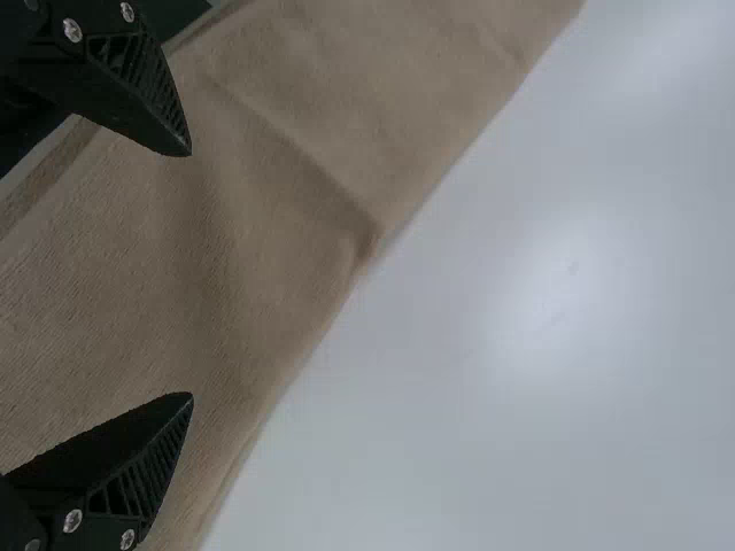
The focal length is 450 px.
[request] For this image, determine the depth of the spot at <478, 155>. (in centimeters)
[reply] approx. 33.1 centimetres
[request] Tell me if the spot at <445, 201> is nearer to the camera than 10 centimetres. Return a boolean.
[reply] false
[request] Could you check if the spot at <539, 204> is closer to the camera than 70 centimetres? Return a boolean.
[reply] true
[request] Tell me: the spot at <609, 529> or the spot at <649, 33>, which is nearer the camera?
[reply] the spot at <609, 529>
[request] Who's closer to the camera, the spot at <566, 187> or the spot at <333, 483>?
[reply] the spot at <333, 483>
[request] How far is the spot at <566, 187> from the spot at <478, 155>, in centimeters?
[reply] approx. 8.7 centimetres
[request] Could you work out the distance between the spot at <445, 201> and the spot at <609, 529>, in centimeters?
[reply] approx. 26.6 centimetres
